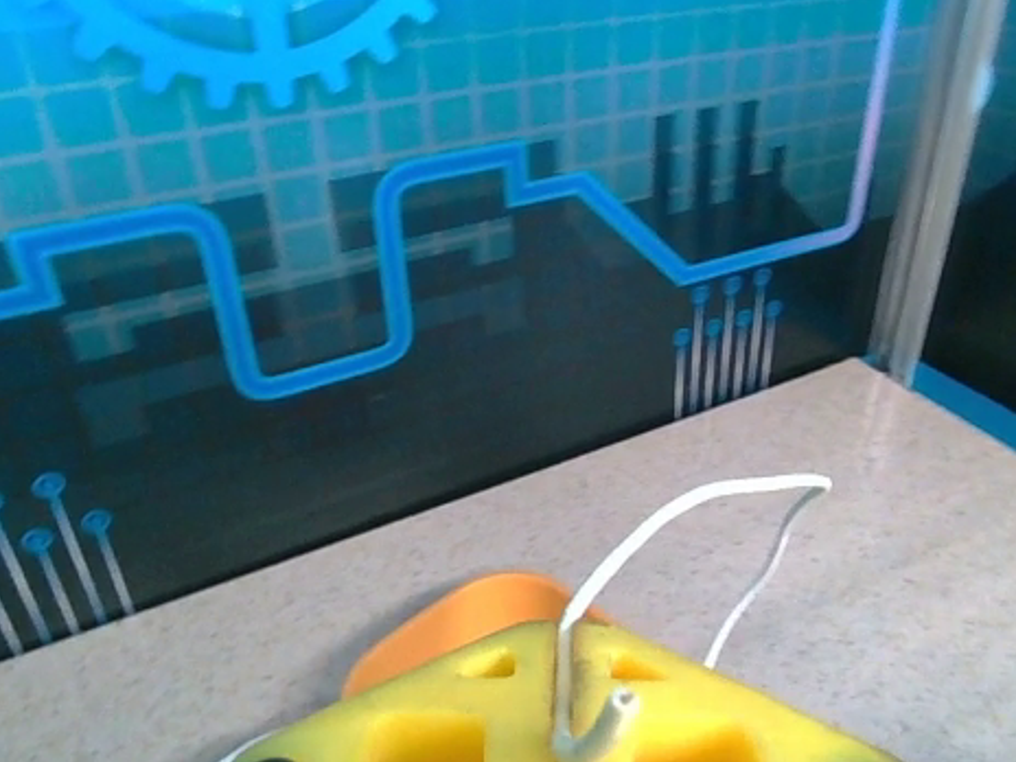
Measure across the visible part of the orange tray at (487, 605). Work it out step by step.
Actual size ~ 13.0 cm
Edge pixels: (365, 655), (560, 582)
Size in pixels = sqrt((560 - 365)**2 + (655 - 582)**2) = 208 px
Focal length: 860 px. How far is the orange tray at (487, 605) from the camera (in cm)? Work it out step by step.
Depth = focal length * actual size / size in pixels = 860 * 13.0 / 208 = 53.8 cm
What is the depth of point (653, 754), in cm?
7.2
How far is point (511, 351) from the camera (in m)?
0.70
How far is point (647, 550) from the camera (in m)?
0.67
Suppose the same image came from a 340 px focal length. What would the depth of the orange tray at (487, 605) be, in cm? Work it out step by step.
Depth = focal length * actual size / size in pixels = 340 * 13.0 / 208 = 21.2 cm
